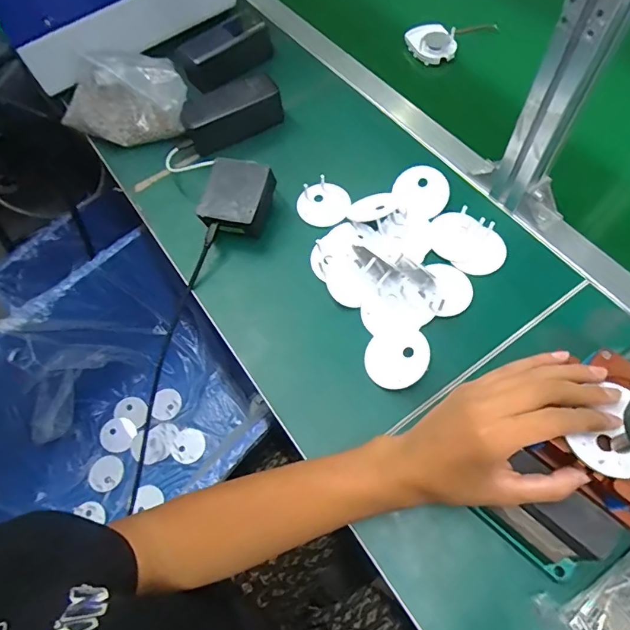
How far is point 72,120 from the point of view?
579 mm

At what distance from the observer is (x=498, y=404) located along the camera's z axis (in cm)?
31.2

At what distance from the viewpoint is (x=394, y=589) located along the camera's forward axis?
1.202 ft

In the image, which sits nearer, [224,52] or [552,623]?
[552,623]

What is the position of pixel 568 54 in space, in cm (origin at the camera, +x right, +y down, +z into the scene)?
(20.5, -21.1, 36.5)

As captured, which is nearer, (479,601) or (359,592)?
(479,601)

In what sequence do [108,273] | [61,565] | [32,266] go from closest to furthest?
[61,565]
[108,273]
[32,266]

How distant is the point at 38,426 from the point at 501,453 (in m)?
0.76

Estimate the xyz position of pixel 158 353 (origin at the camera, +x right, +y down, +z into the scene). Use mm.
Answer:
(-293, 72, 852)

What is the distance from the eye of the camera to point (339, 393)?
1.401 feet

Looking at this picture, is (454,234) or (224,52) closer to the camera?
(454,234)

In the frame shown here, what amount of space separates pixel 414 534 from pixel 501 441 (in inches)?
5.13

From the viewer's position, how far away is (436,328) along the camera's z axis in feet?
1.48

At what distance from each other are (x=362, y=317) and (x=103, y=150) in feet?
1.29

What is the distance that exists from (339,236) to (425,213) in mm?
103

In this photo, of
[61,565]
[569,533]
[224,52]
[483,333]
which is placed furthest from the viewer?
[224,52]

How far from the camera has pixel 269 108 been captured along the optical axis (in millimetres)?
578

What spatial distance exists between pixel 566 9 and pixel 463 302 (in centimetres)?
25.6

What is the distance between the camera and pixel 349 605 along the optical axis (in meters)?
0.52

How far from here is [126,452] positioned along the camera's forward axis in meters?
0.84

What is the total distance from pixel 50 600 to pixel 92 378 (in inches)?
23.75

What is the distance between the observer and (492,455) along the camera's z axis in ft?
0.98

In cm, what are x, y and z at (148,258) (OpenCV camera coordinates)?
(-26.9, -9.0, 73.2)
